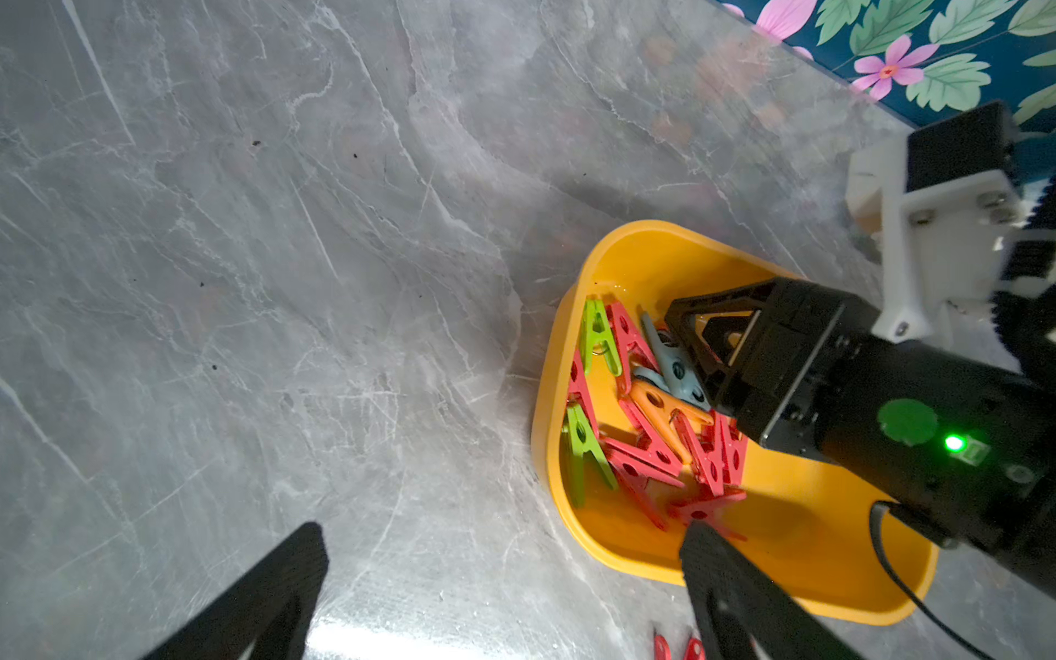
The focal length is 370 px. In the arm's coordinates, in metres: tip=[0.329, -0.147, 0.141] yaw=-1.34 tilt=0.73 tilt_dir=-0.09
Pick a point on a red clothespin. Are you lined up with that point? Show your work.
Red clothespin: pixel (632, 345)
Spot straight below the gripper: (452, 472)
Gap right in the image ≈ 0.109 m
Gap up in the image ≈ 0.071 m
Image right, in the arm's axes = (cos(yaw), sin(yaw)) = (cos(-1.34), sin(-1.34)) = (0.229, -0.973)
Image up, in the arm's axes = (-sin(yaw), cos(yaw)) = (0.973, 0.229)
Move = gap right × image right + gap up × image up = 0.109 × (0.229, -0.973) + 0.071 × (0.973, 0.229) = (0.094, -0.090) m
Target = tip + move = (0.329, -0.147) + (0.094, -0.090) = (0.423, -0.237) m
Distance to move = √(0.094² + (-0.090)²) = 0.130 m
Lined up (within 0.02 m)? 0.130 ≥ 0.02, so no
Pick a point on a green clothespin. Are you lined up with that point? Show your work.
Green clothespin: pixel (595, 333)
Spot straight below the gripper: (452, 472)
Gap right in the image ≈ 0.085 m
Gap up in the image ≈ 0.078 m
Image right, in the arm's axes = (cos(yaw), sin(yaw)) = (cos(-1.34), sin(-1.34)) = (0.229, -0.973)
Image up, in the arm's axes = (-sin(yaw), cos(yaw)) = (0.973, 0.229)
Move = gap right × image right + gap up × image up = 0.085 × (0.229, -0.973) + 0.078 × (0.973, 0.229) = (0.095, -0.065) m
Target = tip + move = (0.329, -0.147) + (0.095, -0.065) = (0.424, -0.212) m
Distance to move = √(0.095² + (-0.065)²) = 0.115 m
Lined up (within 0.02 m)? 0.115 ≥ 0.02, so no
